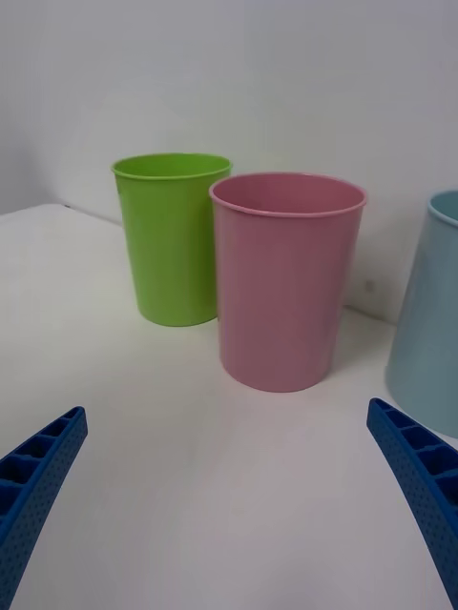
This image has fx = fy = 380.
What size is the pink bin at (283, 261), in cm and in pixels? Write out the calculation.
Actual size ≈ 26.5 cm
Edges: (288, 173), (288, 391)
Apparent size = 391 - 173 = 218 px
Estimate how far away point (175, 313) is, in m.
0.551
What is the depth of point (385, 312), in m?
0.567
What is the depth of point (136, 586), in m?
0.279
